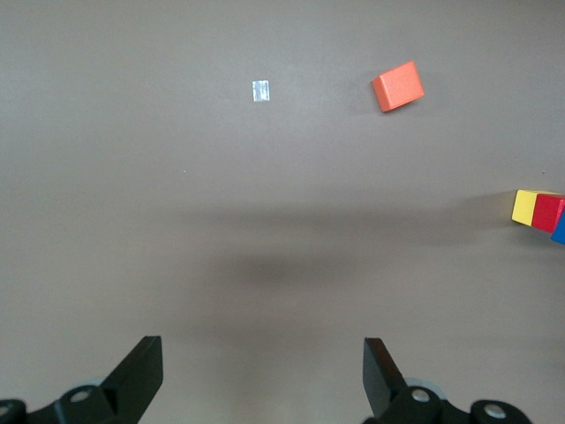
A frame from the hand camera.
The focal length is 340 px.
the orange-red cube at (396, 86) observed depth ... 462 mm.
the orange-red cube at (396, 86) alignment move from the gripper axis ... Right by 161 mm, up by 211 mm.
